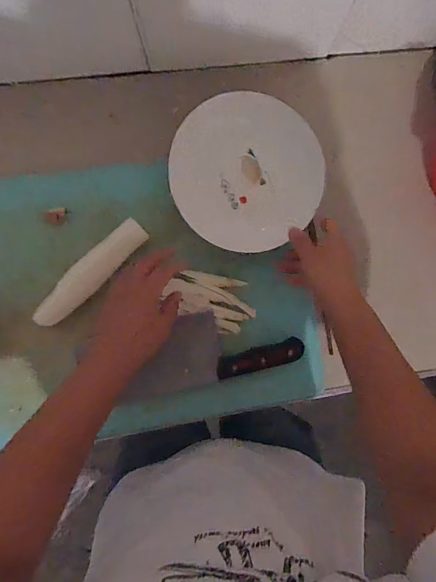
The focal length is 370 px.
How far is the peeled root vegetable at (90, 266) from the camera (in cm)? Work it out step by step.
Edge pixels: (37, 324), (138, 223)
Physical span ~ 18.2 cm
Apparent span = sqrt((138 - 37)**2 + (324 - 223)**2) = 143 px
Depth = focal length * physical span / apparent span = 370 * 18.2 / 143 = 47.1 cm
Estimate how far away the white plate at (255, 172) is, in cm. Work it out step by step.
Edge pixels: (246, 90), (246, 253)
Physical span ~ 21.2 cm
Apparent span = 253 - 90 = 163 px
Depth = focal length * physical span / apparent span = 370 * 21.2 / 163 = 48.1 cm
